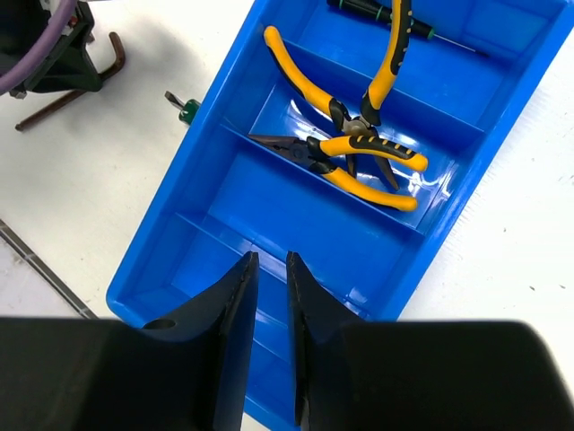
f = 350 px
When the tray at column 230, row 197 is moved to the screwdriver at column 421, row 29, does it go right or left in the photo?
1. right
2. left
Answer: 1
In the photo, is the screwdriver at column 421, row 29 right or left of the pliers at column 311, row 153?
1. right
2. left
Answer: 1
